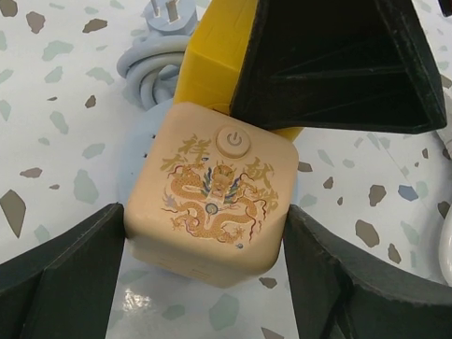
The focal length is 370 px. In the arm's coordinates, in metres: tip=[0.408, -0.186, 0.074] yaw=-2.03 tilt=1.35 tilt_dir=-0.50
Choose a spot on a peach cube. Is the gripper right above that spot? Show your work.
Peach cube: at (213, 200)
Going straight down, the gripper lands at: (203, 212)
Gap right in the image ≈ 0.000 m
Gap up in the image ≈ -0.004 m
Image right, in the arm's axes = (cos(yaw), sin(yaw)) = (cos(-2.03), sin(-2.03)) = (-0.443, -0.896)
Image up, in the arm's axes = (-sin(yaw), cos(yaw)) = (0.896, -0.443)
Move = gap right × image right + gap up × image up = 0.000 × (-0.443, -0.896) + (-0.004) × (0.896, -0.443) = (-0.004, 0.002) m
Goal = tip + move = (0.408, -0.186) + (-0.004, 0.002) = (0.404, -0.184) m
Distance to move = √((-0.004)² + 0.002²) = 0.004 m
Lined up (within 0.02 m)? 0.004 < 0.02, so yes
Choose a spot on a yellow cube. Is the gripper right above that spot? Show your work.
Yellow cube: at (218, 56)
Going straight down, the gripper lands at: (203, 212)
Gap right in the image ≈ -0.001 m
Gap up in the image ≈ 0.050 m
Image right, in the arm's axes = (cos(yaw), sin(yaw)) = (cos(-2.03), sin(-2.03)) = (-0.443, -0.896)
Image up, in the arm's axes = (-sin(yaw), cos(yaw)) = (0.896, -0.443)
Move = gap right × image right + gap up × image up = -0.001 × (-0.443, -0.896) + 0.050 × (0.896, -0.443) = (0.045, -0.021) m
Goal = tip + move = (0.408, -0.186) + (0.045, -0.021) = (0.453, -0.207) m
Distance to move = √(0.045² + (-0.021)²) = 0.050 m
Lined up (within 0.02 m)? 0.050 ≥ 0.02, so no
